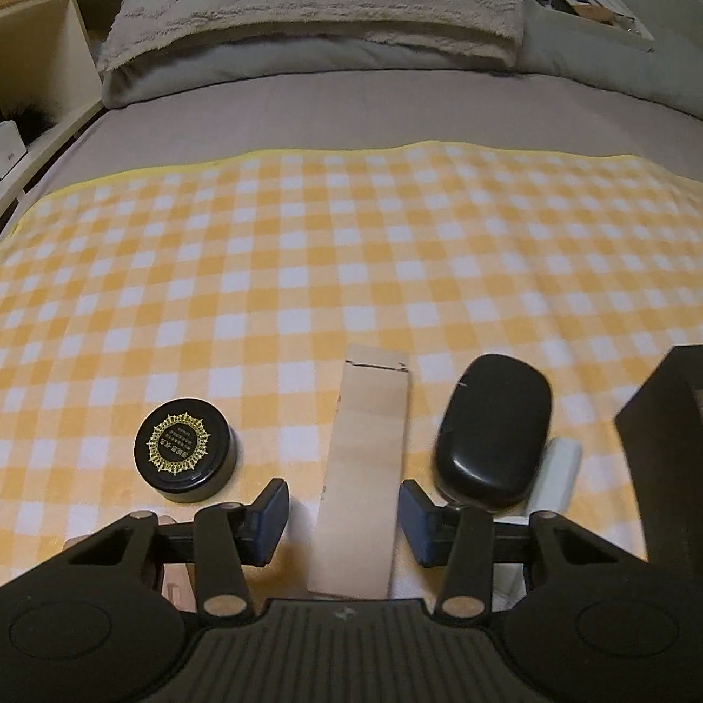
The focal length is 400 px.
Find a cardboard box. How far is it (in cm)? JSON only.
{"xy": [366, 476], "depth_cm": 17.7}
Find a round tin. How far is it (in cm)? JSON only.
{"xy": [185, 449], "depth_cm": 17.7}
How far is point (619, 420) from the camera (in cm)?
18.9
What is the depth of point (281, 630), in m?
0.056
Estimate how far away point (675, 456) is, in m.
0.139
